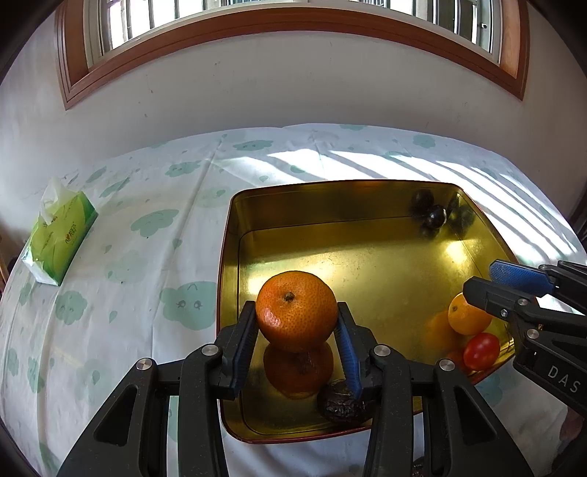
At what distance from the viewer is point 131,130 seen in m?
0.463

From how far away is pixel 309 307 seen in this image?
9.7 centimetres

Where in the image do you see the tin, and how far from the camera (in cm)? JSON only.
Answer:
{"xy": [367, 257], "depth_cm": 19.5}

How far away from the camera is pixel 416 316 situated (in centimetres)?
15.5

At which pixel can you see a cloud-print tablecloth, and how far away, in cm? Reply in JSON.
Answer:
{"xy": [147, 239], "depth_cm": 21.6}

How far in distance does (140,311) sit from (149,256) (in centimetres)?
6.3

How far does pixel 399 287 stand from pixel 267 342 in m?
0.115

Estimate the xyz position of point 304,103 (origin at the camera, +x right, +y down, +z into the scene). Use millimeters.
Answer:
(23, -357, 474)

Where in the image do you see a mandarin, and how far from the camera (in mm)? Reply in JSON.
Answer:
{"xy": [296, 311], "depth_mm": 96}

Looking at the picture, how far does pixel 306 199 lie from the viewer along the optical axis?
0.195 m

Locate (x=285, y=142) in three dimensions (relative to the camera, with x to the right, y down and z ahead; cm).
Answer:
(-1.5, -17.8, 35.2)

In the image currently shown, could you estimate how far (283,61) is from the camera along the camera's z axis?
0.393 meters

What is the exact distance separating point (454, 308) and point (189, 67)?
660 mm

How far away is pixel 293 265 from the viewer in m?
0.191

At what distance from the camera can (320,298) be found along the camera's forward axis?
10.0 centimetres

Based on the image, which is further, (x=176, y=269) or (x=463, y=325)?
(x=176, y=269)

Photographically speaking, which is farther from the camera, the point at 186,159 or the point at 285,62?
the point at 285,62

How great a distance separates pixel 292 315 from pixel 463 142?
601mm

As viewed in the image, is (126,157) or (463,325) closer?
(463,325)

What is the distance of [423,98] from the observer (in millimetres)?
442

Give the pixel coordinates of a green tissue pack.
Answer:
(61, 239)

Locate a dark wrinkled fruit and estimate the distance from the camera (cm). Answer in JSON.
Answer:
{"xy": [341, 404], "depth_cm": 9.2}
